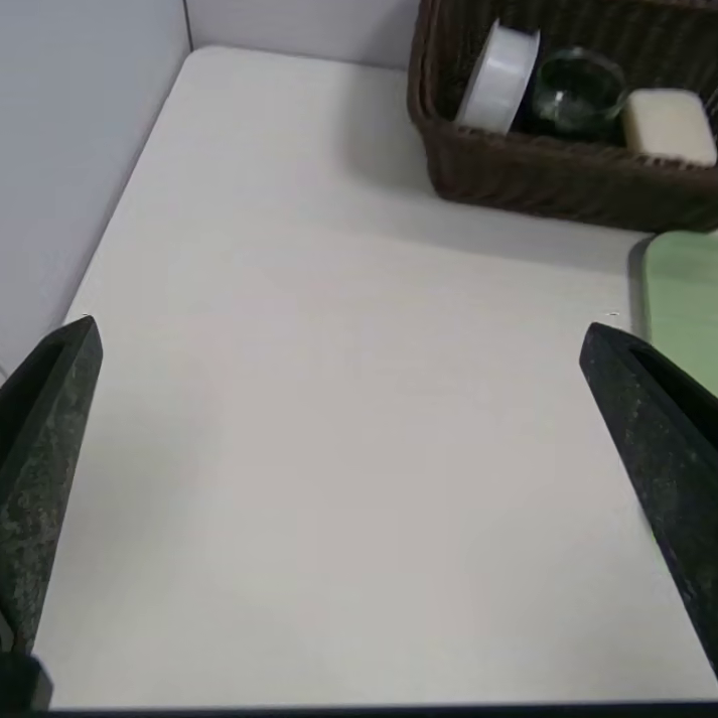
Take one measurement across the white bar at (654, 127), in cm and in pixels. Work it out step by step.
Actual span ≈ 6.9 cm
Edges: (623, 127), (710, 127)
Apparent span = 710 - 623 = 87 px
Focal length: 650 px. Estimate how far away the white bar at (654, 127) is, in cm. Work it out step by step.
Distance = focal length · actual span / apparent span = 650 · 6.9 / 87 = 51.6 cm
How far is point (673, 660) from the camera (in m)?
0.37
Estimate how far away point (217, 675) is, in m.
0.37
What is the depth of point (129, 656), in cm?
37.1
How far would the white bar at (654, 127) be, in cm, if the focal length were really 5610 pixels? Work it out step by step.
Distance = focal length · actual span / apparent span = 5610 · 6.9 / 87 = 444.9 cm
